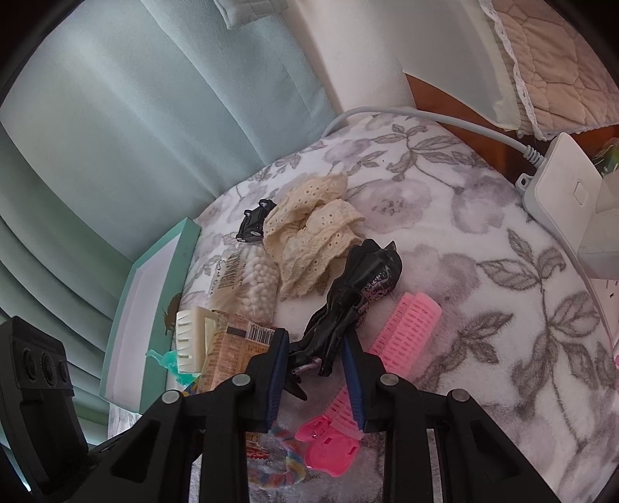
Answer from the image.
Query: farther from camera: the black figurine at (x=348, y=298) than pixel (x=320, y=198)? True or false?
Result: false
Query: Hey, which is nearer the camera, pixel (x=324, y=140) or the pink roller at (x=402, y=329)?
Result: The pink roller at (x=402, y=329) is the nearer one.
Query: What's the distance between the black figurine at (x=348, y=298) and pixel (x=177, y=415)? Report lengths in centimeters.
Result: approx 9.7 cm
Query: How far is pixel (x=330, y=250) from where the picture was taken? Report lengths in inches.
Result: Around 5.7 in.
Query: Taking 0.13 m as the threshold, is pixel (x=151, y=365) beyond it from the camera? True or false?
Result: true
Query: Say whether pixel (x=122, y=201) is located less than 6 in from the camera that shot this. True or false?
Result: false
